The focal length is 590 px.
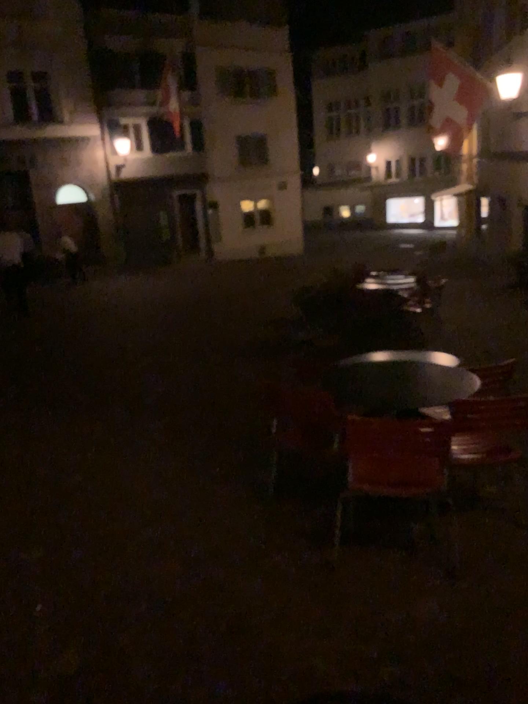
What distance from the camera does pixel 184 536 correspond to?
10.0ft

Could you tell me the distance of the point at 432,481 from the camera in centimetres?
268

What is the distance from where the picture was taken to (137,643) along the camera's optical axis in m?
2.27

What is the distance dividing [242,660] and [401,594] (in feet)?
2.48

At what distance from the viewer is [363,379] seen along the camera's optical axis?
3.08 metres

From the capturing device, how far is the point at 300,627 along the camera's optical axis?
7.62 feet

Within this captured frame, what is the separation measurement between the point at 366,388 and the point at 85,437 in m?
2.41

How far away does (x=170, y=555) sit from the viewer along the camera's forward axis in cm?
287

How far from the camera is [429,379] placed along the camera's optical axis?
2.96 metres

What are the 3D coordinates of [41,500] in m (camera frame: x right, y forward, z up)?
(-1.30, 3.49, -0.92)

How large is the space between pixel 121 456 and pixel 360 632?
2.31m

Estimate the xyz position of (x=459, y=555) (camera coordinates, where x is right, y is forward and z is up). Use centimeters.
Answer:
(92, 278, -99)

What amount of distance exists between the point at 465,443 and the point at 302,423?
2.65 feet

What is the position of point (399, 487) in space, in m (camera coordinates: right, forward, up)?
(0.63, 2.77, -0.66)

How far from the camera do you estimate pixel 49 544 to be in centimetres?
300

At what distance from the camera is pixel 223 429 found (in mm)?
4609

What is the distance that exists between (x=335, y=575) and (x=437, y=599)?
444 millimetres

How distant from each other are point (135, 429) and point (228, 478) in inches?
47.3
